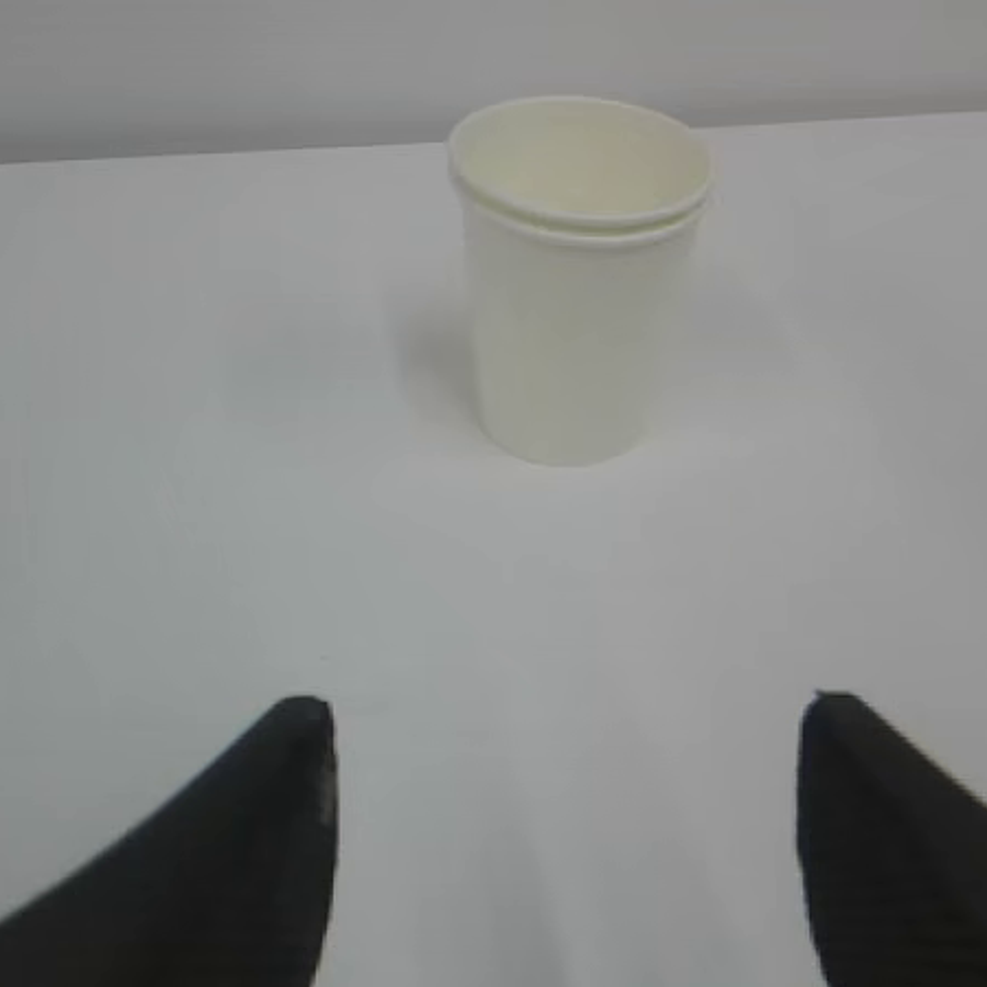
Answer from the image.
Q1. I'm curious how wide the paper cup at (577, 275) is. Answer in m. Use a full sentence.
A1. The true width of the paper cup at (577, 275) is 0.060 m.

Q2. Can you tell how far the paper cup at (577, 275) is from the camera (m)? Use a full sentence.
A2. Seen from the camera, the paper cup at (577, 275) lies at a depth of 0.273 m.

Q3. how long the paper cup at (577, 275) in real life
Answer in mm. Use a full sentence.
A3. The real-world length of the paper cup at (577, 275) comes to approximately 106 mm.

